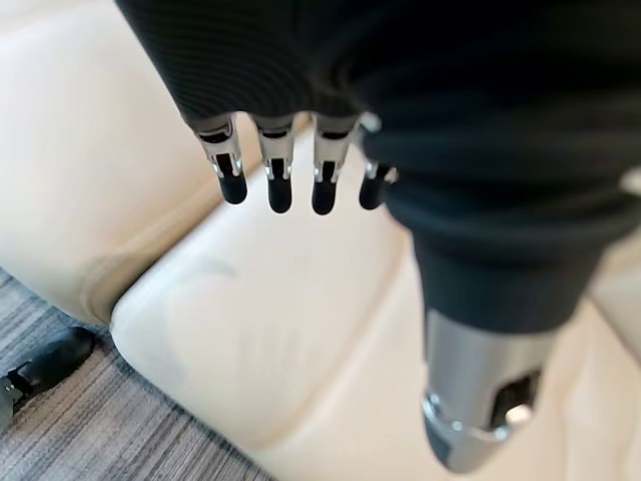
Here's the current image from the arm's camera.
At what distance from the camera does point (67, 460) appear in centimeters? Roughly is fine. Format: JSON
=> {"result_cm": 52}
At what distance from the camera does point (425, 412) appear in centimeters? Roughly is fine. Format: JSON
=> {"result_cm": 8}
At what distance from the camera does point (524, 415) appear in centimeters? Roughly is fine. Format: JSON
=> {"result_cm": 7}
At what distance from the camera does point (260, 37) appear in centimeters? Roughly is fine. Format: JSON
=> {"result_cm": 5}
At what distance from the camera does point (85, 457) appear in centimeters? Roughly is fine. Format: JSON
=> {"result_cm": 54}
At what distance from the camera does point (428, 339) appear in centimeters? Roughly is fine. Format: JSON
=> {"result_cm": 7}
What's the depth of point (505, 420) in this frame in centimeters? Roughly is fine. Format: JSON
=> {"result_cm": 6}
